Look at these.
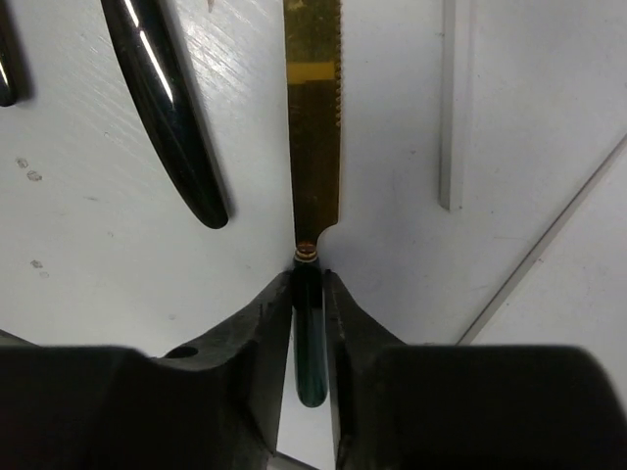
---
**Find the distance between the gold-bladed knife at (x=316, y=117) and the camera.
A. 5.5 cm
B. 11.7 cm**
B.

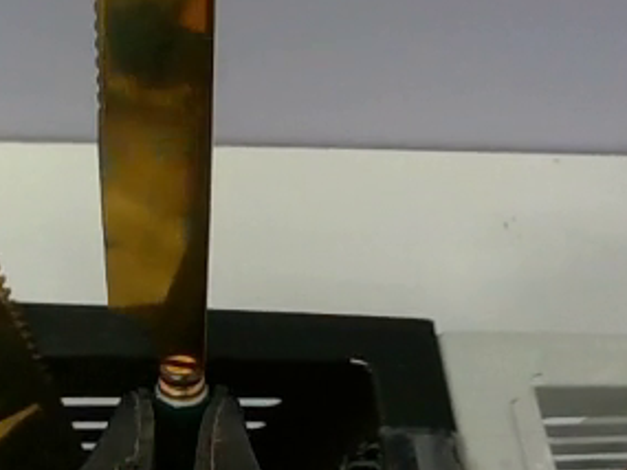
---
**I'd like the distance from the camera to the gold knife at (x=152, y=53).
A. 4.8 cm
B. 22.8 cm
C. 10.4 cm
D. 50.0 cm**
C.

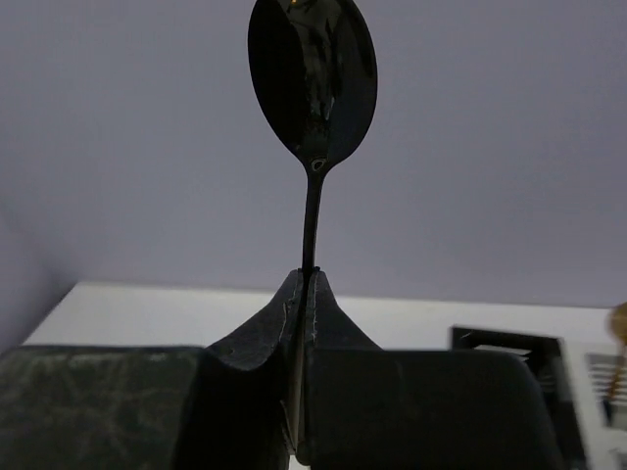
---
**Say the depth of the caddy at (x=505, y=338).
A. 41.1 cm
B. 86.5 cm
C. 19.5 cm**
A.

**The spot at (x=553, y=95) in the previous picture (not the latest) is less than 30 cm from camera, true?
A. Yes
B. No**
B.

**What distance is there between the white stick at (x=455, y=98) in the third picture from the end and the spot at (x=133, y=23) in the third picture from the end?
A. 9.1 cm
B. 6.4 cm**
A.

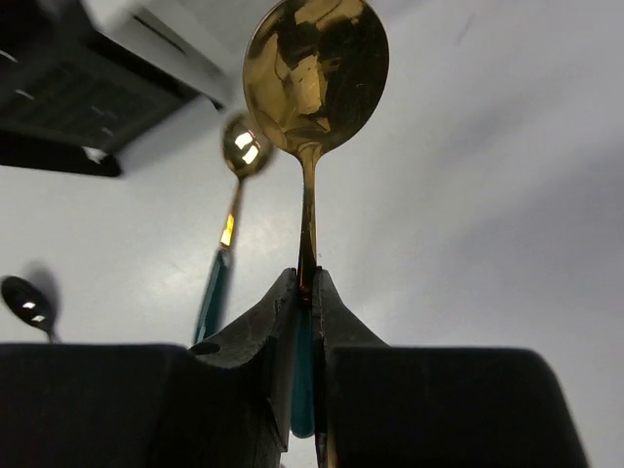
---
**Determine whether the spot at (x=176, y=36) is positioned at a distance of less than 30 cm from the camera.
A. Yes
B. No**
A.

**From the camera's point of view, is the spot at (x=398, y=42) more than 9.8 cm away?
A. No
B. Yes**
B.

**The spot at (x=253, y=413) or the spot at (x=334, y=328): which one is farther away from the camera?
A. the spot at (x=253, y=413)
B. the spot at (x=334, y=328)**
B.

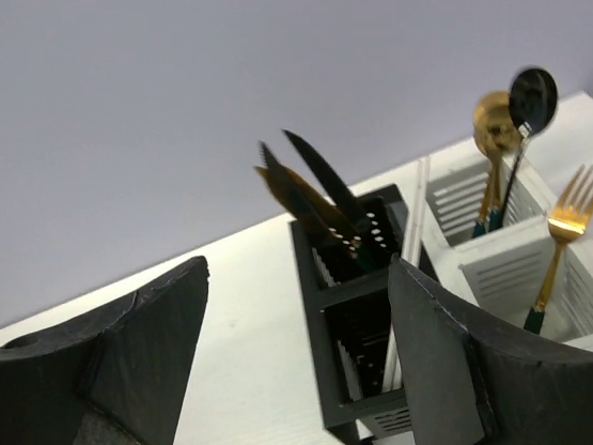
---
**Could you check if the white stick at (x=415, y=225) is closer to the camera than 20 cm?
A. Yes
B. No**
B.

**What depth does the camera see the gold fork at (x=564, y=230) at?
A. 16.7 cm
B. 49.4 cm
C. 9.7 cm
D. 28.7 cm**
D.

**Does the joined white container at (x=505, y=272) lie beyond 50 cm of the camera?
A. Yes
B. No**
B.

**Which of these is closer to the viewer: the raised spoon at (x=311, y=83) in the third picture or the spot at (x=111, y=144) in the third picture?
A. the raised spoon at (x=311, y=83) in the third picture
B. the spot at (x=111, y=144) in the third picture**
A.

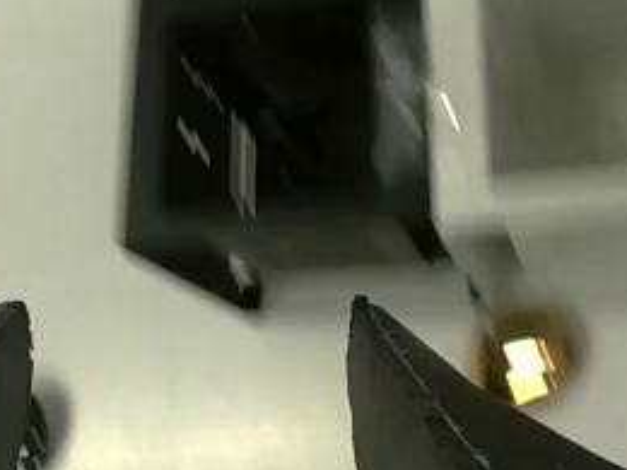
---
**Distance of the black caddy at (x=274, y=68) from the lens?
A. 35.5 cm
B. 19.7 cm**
A.

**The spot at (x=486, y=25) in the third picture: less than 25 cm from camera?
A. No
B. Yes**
A.

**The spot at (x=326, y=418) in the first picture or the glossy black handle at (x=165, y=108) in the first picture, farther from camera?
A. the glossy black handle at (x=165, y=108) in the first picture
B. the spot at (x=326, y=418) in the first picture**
B.

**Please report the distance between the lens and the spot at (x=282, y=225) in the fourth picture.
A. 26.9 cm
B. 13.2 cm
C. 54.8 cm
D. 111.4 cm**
A.

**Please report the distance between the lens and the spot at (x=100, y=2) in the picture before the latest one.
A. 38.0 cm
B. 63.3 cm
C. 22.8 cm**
A.

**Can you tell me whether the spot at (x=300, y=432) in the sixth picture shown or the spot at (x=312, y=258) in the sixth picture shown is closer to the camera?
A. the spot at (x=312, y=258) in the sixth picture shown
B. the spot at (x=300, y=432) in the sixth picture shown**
A.

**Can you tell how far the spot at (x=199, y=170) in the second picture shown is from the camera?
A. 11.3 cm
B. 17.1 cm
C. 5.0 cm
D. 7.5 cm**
A.

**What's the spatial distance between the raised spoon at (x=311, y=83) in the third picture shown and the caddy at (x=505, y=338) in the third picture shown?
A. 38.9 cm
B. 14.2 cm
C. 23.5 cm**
A.

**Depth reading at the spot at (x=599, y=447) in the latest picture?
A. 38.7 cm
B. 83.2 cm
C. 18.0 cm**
A.

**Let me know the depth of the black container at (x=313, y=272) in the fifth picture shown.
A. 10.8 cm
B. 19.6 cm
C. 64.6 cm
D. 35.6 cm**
D.

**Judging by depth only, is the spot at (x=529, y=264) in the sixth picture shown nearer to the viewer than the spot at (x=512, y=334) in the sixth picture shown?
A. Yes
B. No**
A.

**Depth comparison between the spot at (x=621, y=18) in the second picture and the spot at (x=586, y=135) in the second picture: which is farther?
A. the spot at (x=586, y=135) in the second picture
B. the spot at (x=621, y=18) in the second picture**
A.

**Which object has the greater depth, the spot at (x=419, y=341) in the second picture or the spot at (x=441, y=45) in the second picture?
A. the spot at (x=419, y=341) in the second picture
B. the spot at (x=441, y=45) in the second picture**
B.

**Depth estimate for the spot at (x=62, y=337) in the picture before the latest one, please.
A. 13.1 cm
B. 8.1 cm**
B.

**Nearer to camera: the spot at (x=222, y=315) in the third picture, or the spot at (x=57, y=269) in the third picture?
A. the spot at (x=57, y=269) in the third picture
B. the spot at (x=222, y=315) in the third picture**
B.

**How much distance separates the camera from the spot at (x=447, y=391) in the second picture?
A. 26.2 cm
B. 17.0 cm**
B.

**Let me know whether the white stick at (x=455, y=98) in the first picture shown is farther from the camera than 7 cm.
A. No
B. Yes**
B.

